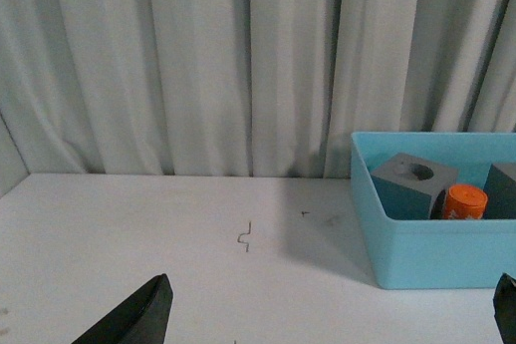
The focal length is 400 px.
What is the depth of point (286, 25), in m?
0.52
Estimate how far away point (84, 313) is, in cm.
43.0
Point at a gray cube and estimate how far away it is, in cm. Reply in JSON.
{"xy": [411, 183], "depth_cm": 49.9}
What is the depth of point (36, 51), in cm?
56.3
